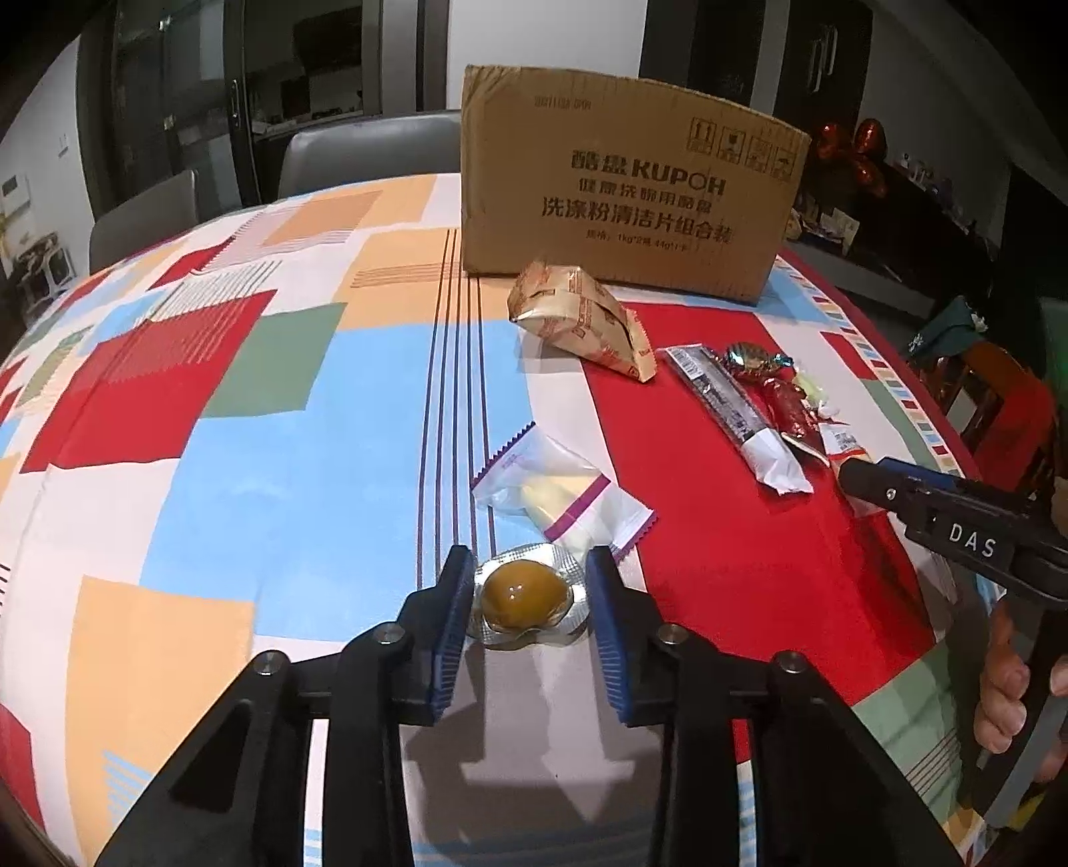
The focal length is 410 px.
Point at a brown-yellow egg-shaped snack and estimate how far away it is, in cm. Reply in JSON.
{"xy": [524, 594], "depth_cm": 11.8}
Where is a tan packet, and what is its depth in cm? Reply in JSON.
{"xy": [558, 302], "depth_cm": 19.1}
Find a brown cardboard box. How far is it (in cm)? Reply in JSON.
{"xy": [625, 179], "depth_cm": 21.0}
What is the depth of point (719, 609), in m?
0.13
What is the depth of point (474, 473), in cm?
16.5
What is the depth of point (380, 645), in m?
0.07
